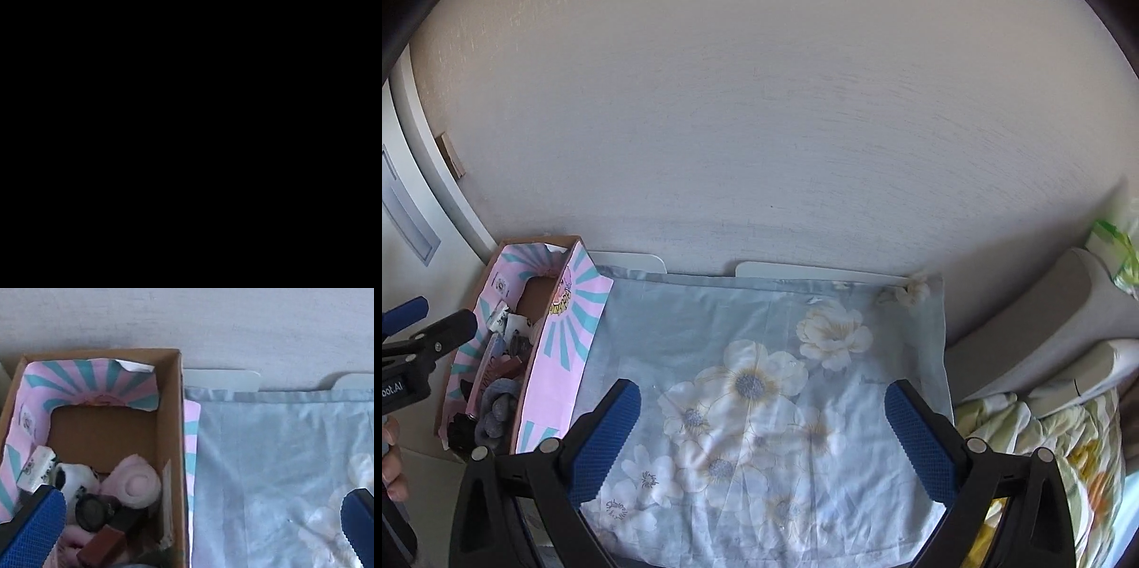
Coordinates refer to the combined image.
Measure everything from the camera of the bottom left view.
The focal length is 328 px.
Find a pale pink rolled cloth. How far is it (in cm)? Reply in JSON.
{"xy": [133, 481], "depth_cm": 31.2}
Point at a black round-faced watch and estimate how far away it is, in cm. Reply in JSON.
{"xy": [93, 513], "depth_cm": 28.3}
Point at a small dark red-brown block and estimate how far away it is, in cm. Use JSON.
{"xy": [103, 547], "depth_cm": 25.1}
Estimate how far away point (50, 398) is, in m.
0.366
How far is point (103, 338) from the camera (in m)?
0.337
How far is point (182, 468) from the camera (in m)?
0.266
